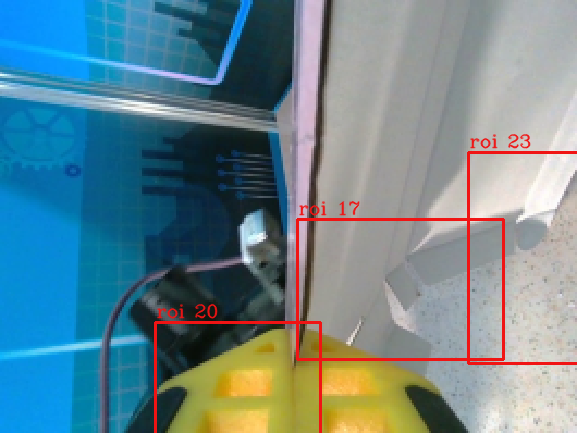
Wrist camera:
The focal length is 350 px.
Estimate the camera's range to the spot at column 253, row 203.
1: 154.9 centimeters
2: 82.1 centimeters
2
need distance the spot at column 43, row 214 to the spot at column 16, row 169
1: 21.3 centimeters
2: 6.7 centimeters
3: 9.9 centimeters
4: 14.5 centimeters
3
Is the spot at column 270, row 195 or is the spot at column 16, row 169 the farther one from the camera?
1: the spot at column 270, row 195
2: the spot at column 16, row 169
1
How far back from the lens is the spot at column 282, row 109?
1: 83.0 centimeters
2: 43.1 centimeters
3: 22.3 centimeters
1
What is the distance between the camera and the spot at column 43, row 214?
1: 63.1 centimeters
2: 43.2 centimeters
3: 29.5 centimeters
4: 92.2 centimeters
1
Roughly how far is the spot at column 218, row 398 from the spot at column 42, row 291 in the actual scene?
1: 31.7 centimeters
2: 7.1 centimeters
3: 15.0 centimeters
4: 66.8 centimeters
4
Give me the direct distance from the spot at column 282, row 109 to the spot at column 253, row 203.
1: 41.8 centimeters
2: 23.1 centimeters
2
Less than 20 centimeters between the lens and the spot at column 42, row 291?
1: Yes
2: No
2
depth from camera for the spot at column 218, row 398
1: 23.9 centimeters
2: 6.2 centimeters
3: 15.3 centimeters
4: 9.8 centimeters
2
